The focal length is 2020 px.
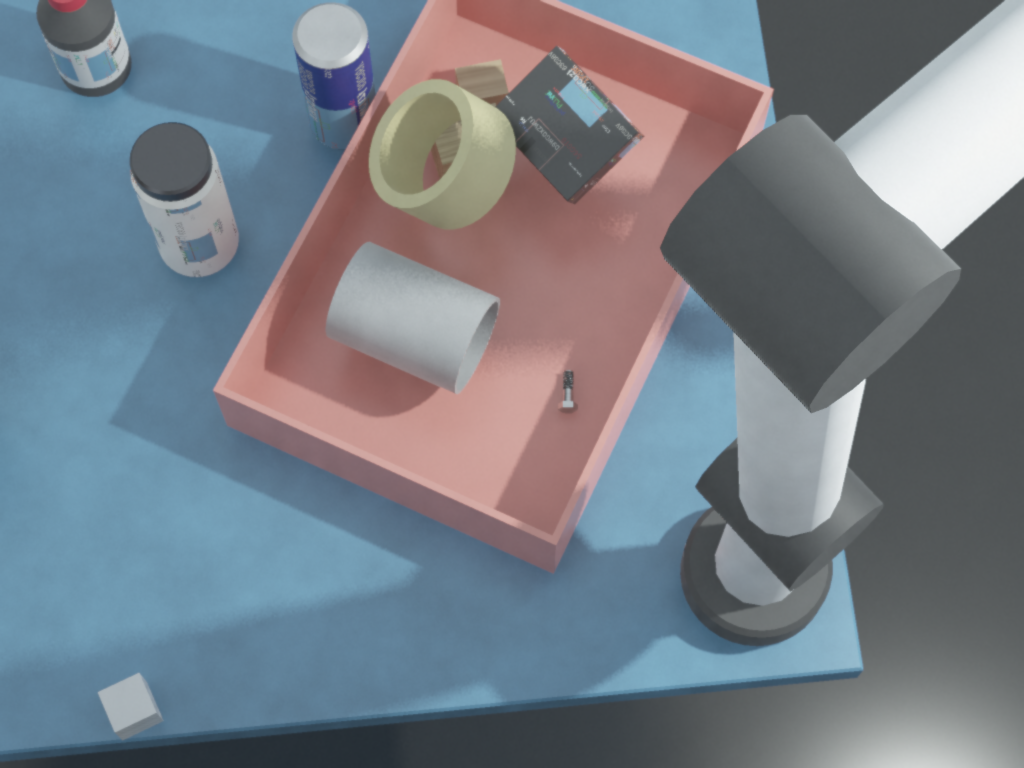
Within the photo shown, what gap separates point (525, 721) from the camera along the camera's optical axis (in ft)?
6.773

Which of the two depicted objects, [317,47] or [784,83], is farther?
[784,83]

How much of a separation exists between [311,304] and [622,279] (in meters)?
0.231

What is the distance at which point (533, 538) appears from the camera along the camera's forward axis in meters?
1.364

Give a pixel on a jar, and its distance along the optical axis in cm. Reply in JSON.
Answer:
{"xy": [184, 198], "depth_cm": 137.8}

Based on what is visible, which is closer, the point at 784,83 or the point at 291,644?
the point at 291,644

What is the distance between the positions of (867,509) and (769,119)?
43.9 cm

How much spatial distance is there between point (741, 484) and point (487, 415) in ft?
1.098

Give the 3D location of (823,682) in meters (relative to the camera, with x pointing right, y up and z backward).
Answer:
(0.321, -0.307, -2.079)

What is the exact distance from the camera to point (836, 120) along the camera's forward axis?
7.549 ft

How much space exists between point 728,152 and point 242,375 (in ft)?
1.340

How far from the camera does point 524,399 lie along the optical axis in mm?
1466

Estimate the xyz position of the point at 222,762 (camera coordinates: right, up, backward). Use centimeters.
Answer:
(-29.4, -38.4, -204.9)

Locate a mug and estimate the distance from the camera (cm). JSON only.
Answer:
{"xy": [412, 317], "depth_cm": 138.4}

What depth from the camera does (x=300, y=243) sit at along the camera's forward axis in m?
1.429

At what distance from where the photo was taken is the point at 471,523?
1.402 meters

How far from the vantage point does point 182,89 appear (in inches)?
61.22

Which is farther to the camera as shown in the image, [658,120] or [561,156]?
[658,120]

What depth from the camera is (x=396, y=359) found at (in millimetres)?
1402
